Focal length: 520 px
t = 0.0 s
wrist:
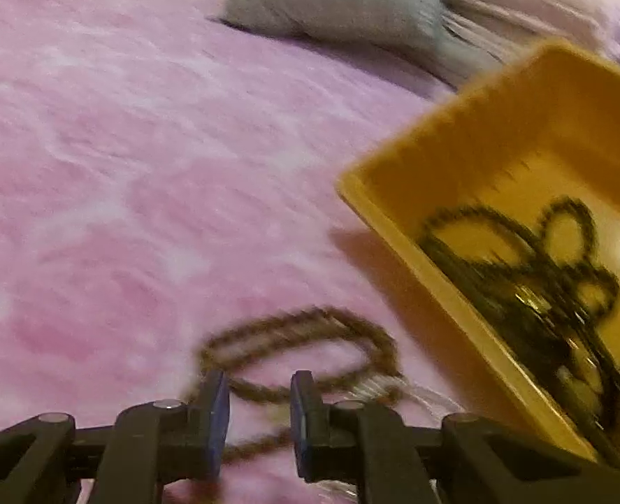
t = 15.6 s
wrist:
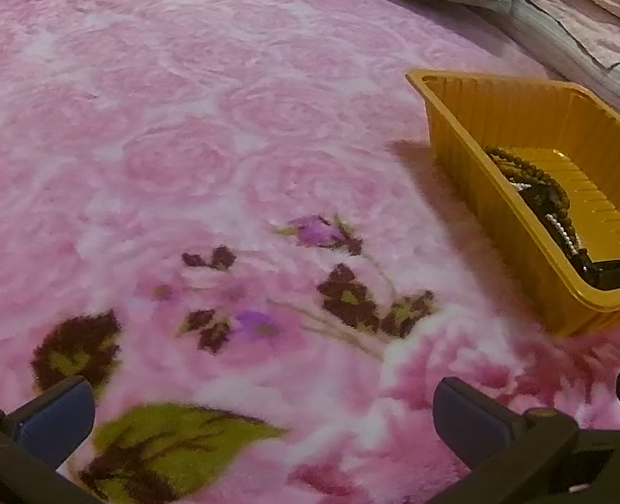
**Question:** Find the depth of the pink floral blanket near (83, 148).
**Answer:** The pink floral blanket near (83, 148) has a depth from the camera of 35.2 cm.

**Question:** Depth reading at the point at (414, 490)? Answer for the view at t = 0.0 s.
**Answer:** The z-distance from the camera to the point at (414, 490) is 7.0 cm.

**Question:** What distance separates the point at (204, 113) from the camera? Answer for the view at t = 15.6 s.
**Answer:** The camera sees the point at (204, 113) at a depth of 42.6 cm.

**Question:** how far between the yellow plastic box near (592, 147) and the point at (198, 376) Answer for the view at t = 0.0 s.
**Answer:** In the real scene, the yellow plastic box near (592, 147) and the point at (198, 376) are separated by 30.5 cm, point to point.

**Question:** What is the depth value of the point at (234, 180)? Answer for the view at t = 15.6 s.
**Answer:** Looking through the camera, the point at (234, 180) is about 34.8 cm away.

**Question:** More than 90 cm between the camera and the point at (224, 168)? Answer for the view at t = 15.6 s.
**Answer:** No.

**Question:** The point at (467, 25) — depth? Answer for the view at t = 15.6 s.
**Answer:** In camera coordinates, the point at (467, 25) has a depth of 76.8 cm.

